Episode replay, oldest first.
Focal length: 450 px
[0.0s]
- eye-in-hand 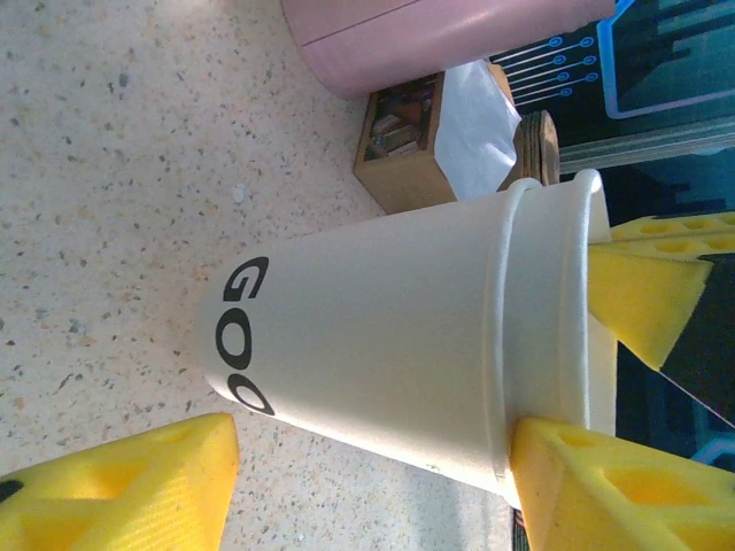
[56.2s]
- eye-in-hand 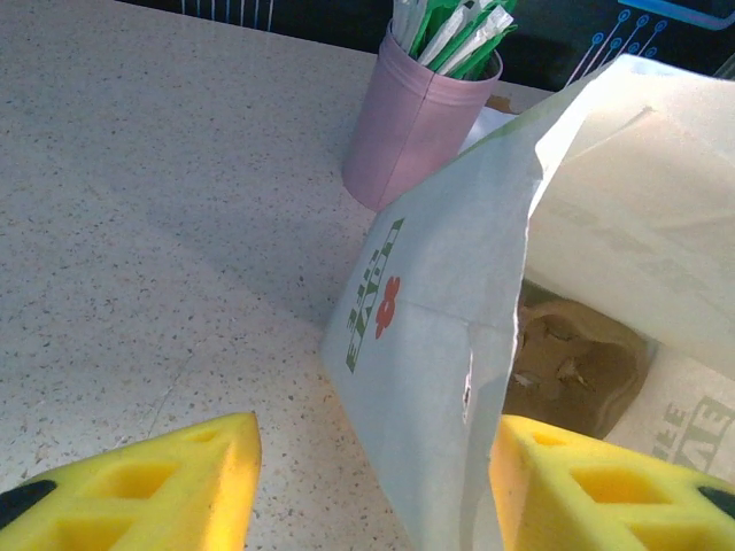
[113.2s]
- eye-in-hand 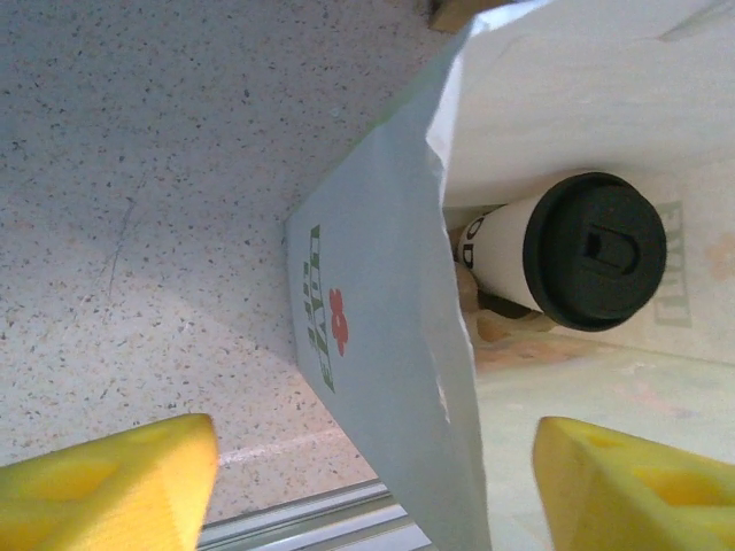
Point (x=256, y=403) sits 12.5 inches from the camera.
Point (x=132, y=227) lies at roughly 11.6 inches from the camera.
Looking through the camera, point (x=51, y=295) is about 11.1 inches away.
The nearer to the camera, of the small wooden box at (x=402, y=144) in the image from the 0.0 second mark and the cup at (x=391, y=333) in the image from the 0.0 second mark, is the cup.
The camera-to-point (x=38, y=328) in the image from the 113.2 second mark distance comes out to 11.0 inches.
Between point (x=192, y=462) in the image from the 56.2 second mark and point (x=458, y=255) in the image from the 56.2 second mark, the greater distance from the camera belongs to point (x=458, y=255) in the image from the 56.2 second mark.
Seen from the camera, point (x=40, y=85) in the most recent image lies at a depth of 10.9 inches.
